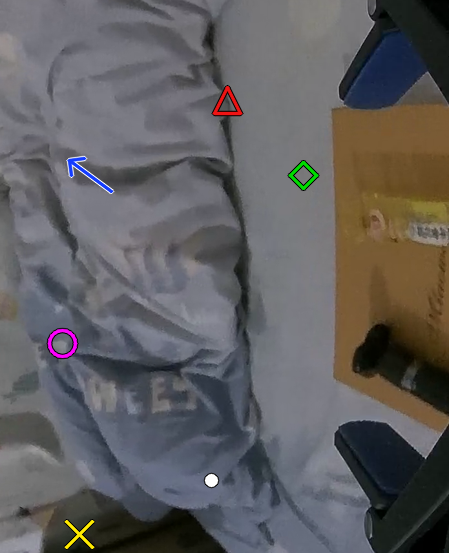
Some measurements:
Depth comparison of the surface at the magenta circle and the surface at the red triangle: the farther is the surface at the magenta circle.
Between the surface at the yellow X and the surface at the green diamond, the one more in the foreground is the surface at the green diamond.
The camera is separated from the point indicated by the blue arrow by 75.1 cm.
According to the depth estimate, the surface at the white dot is 75.7 cm from the camera.
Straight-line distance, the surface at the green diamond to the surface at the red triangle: 18.7 cm.
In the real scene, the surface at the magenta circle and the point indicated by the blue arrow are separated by 46.5 cm, point to point.
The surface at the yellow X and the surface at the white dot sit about 88.1 cm from each other.
